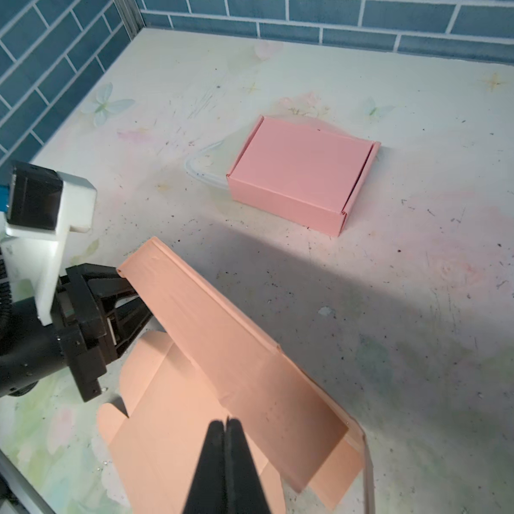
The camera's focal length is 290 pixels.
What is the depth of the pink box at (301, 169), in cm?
35.8
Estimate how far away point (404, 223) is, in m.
0.34
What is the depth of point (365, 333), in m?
0.30
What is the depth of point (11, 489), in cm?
32.2
